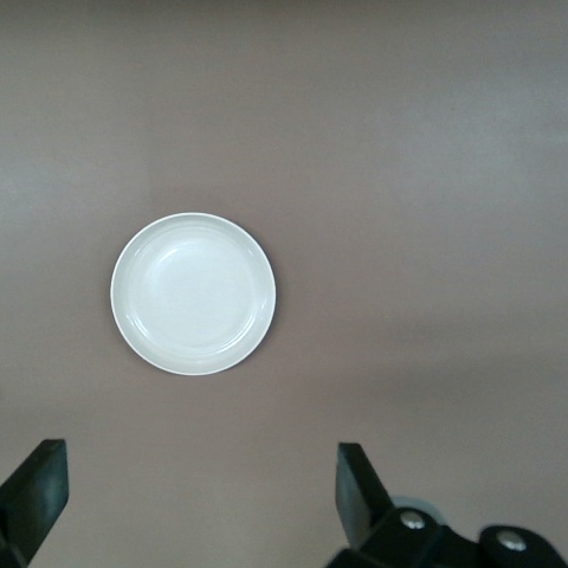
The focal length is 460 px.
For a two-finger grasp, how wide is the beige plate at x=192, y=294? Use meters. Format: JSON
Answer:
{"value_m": 0.200}
